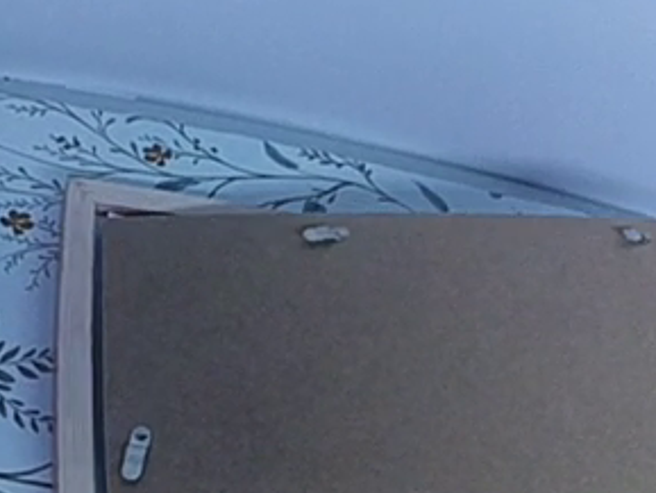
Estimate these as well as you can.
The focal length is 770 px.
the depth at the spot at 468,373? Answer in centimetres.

Around 33.4 centimetres.

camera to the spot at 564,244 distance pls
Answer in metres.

Estimated at 0.398 metres.

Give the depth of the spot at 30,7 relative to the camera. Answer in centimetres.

Close to 38.7 centimetres.

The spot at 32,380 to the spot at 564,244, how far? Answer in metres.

Looks like 0.272 metres.

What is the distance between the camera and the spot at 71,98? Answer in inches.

It's 16.3 inches away.

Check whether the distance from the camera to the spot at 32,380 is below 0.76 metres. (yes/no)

yes

